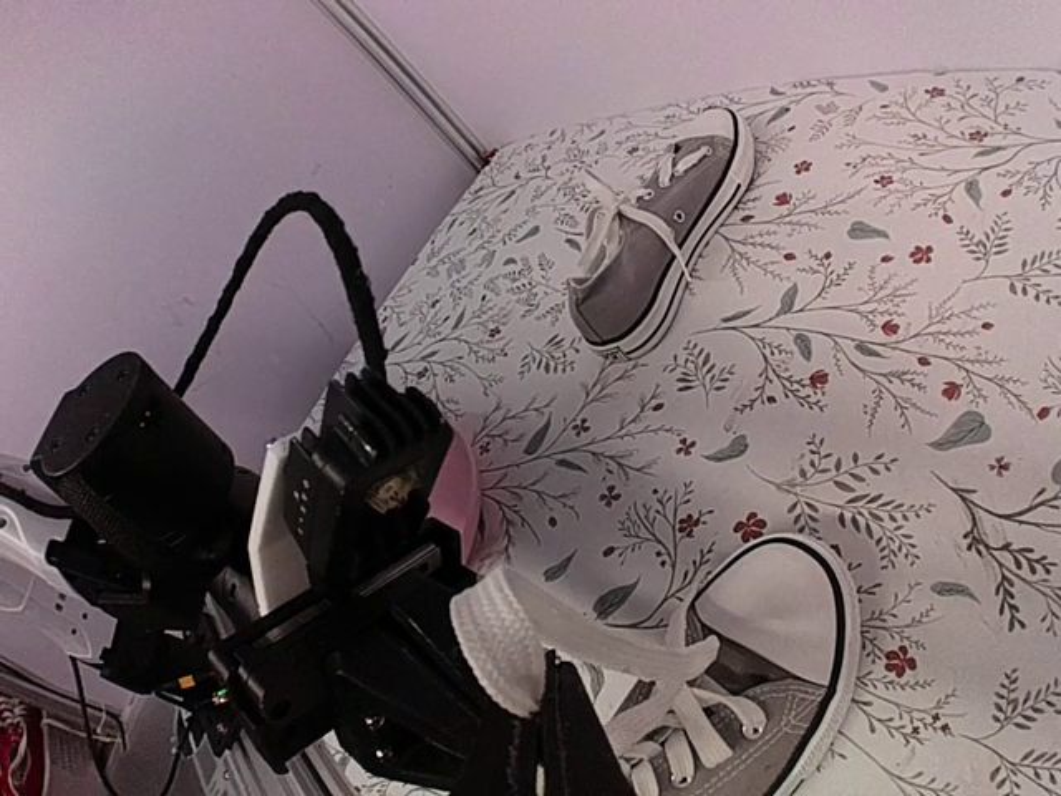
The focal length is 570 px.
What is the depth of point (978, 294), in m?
0.247
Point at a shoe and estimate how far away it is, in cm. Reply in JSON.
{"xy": [647, 232], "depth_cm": 36.8}
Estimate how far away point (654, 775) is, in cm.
17.6
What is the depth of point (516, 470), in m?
0.398
